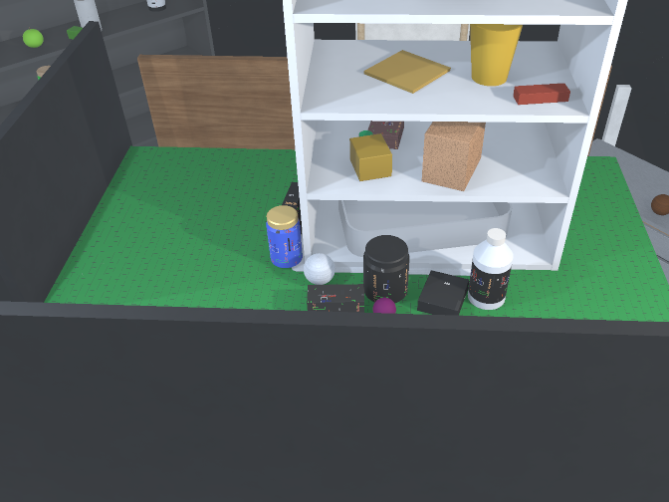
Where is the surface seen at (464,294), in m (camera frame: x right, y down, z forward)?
(0.226, 0.075, 1.161)

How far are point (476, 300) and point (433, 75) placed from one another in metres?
0.389

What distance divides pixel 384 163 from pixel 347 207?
0.739ft

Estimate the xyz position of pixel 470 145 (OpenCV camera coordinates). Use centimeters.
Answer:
(22.1, -17.1, 108.4)

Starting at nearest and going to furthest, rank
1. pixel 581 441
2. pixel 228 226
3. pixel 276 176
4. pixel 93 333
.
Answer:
1. pixel 93 333
2. pixel 581 441
3. pixel 228 226
4. pixel 276 176

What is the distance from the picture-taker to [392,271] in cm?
112.1

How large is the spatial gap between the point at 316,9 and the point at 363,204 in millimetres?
493

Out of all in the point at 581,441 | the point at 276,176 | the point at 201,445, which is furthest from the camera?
the point at 276,176

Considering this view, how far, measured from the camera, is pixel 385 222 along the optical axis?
1.323m

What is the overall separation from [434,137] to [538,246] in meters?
0.328

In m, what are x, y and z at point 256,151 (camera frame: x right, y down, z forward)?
(-0.179, -0.228, 1.554)

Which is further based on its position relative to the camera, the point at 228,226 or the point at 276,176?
the point at 276,176

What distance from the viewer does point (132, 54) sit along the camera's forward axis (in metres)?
2.557

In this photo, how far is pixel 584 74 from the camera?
3.409 feet

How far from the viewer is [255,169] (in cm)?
150.0

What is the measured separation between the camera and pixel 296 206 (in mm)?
1262

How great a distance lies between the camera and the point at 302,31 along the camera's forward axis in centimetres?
105.0

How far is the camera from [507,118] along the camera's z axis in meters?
1.025

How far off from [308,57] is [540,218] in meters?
0.554

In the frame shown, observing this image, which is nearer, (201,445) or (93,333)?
(93,333)

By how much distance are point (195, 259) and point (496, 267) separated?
0.562 metres

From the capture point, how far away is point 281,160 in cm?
152.4

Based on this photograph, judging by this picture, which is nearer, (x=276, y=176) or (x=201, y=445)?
(x=201, y=445)
